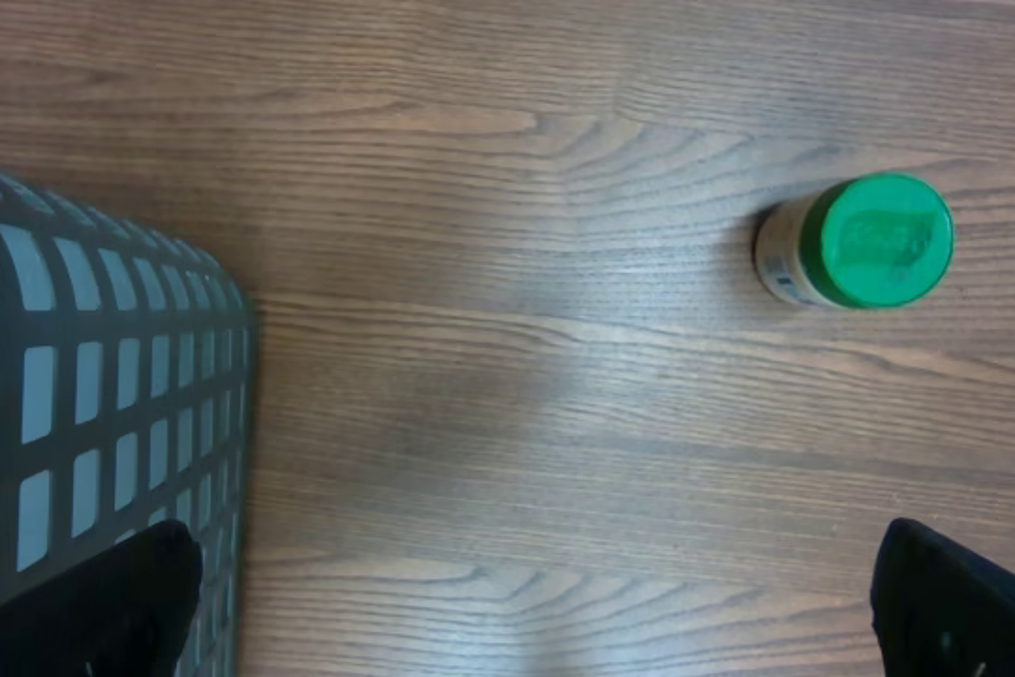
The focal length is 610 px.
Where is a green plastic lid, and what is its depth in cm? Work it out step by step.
Pixel: (878, 232)
Edge pixels: (801, 240), (953, 240)
Span in the image = 953 - 801 = 152 px
Physical span ~ 7.0 cm
Depth = focal length * physical span / span in the image = 610 * 7.0 / 152 = 28.1 cm
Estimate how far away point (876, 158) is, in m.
0.37
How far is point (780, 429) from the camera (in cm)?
38.6
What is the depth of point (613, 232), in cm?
37.6
